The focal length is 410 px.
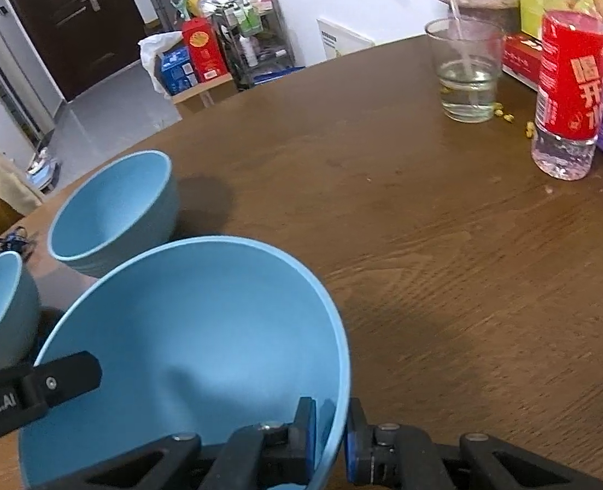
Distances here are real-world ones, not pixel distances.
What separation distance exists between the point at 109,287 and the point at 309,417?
117mm

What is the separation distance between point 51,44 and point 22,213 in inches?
169.10

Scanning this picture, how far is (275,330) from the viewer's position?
0.180 meters

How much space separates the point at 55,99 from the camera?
150.66 inches

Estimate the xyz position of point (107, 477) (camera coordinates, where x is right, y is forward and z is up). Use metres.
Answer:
(-0.040, 0.065, -0.044)

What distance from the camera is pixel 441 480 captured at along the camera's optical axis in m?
0.062

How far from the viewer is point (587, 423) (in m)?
0.192

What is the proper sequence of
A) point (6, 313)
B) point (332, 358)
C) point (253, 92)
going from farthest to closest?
point (253, 92)
point (6, 313)
point (332, 358)

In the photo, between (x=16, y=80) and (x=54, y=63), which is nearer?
(x=16, y=80)

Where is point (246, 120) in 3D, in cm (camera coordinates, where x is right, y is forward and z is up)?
(-7.8, 54.9, 17.6)

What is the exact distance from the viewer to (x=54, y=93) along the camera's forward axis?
384.4 cm

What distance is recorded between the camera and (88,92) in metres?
4.068

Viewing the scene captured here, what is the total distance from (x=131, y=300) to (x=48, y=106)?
4664 mm

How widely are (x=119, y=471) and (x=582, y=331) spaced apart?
29.0 cm

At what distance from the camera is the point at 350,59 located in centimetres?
61.9

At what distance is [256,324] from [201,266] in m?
0.037

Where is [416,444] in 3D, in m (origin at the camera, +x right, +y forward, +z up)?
(0.026, 0.081, -0.044)

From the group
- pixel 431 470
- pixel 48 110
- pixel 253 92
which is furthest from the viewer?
pixel 48 110

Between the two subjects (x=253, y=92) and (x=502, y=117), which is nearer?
(x=502, y=117)

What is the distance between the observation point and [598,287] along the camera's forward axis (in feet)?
0.826

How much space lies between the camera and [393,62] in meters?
0.577

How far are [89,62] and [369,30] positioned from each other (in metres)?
4.161

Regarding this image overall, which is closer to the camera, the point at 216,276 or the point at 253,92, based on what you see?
the point at 216,276
